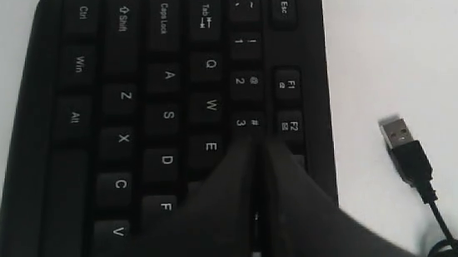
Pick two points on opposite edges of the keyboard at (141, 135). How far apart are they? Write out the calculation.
True size ≈ 14.2 cm
Endpoints: (13, 137), (332, 134)
Size in the image = √((332 - 13)² + (137 - 134)²) = 319 px
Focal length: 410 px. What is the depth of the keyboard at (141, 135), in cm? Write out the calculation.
Depth = focal length × true size / size in the image = 410 × 14.2 / 319 = 18.3 cm
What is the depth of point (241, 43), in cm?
19.3
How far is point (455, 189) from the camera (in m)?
0.20
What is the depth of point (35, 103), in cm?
18.6
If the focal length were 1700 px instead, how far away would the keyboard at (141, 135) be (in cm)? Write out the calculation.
Depth = focal length × true size / size in the image = 1700 × 14.2 / 319 = 75.7 cm
